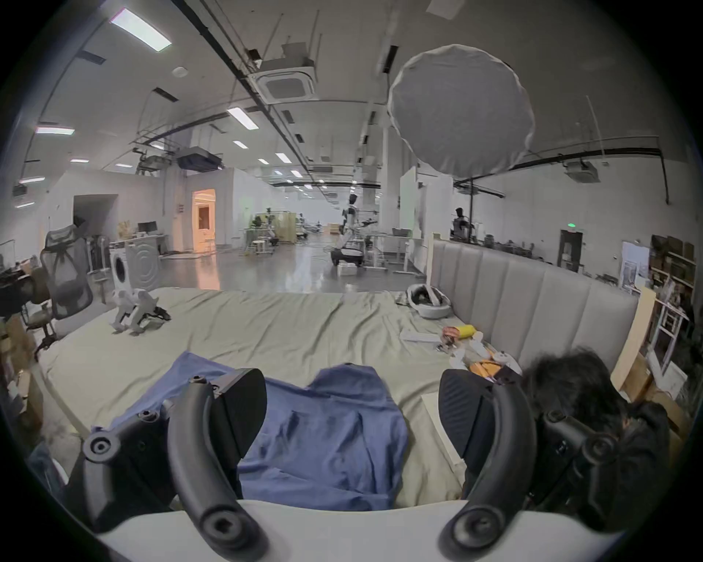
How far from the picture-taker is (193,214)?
593.4cm

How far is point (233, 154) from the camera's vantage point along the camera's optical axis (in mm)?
6042

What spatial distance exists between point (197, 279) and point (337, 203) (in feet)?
18.41

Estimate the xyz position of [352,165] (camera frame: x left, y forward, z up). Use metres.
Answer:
(-0.016, 7.397, 4.566)

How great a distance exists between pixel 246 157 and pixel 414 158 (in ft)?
19.92

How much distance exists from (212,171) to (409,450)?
8.69m

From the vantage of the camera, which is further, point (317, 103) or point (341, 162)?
point (341, 162)

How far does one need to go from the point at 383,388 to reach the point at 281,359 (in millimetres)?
326

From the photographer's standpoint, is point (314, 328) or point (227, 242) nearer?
point (314, 328)

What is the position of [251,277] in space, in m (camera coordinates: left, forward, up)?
(1.872, 3.606, 0.082)

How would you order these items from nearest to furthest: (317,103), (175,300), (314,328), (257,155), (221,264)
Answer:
(314,328) → (175,300) → (221,264) → (317,103) → (257,155)

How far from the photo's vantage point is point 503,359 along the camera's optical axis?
540 millimetres

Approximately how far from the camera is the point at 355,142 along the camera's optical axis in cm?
709.7

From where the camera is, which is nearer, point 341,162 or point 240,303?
point 240,303

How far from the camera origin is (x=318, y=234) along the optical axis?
24.109ft

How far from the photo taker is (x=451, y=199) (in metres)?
2.45

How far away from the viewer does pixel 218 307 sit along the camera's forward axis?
0.94m

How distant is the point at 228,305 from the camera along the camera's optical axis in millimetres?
972

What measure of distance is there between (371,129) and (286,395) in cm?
804.7

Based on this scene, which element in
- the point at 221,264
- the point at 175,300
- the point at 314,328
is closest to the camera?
the point at 314,328

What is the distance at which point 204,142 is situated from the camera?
482.7 cm

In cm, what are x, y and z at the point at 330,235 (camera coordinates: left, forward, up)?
(76.2, 734.7, 167.2)

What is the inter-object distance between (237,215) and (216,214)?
2.614ft
